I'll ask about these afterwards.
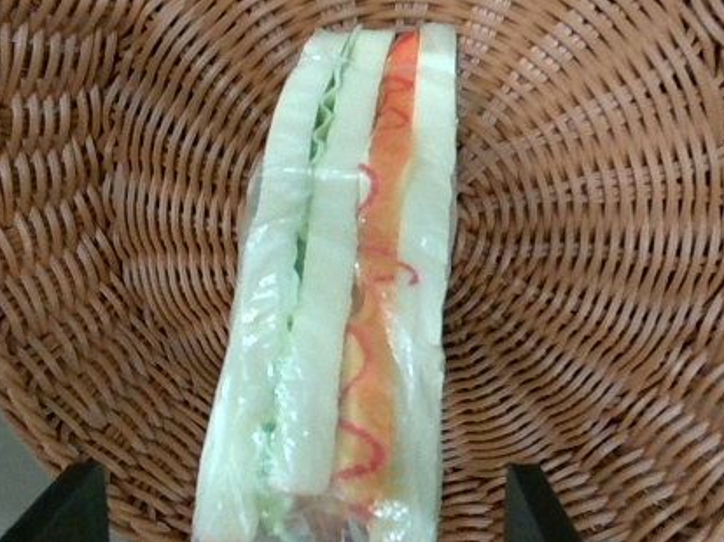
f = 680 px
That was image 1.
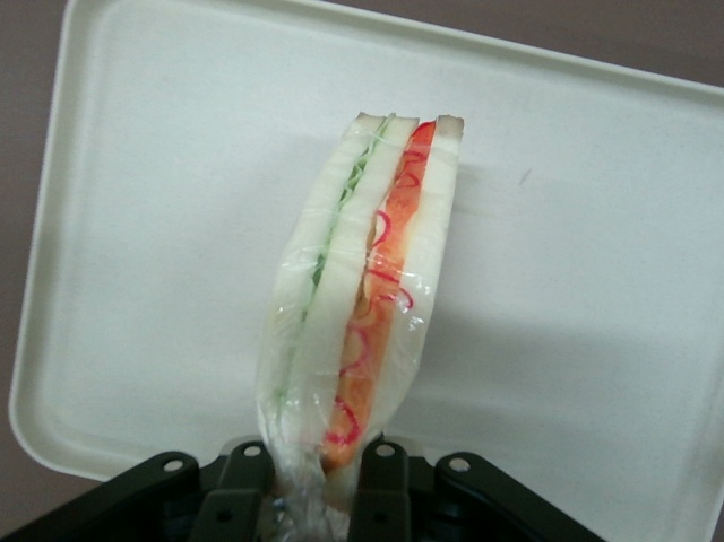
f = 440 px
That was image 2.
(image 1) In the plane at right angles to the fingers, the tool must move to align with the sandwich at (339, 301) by 0.7 centimeters right and 4.4 centimeters up.
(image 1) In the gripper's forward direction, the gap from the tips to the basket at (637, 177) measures 7.1 centimeters.
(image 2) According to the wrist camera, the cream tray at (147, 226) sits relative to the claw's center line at 6.7 centimeters up.
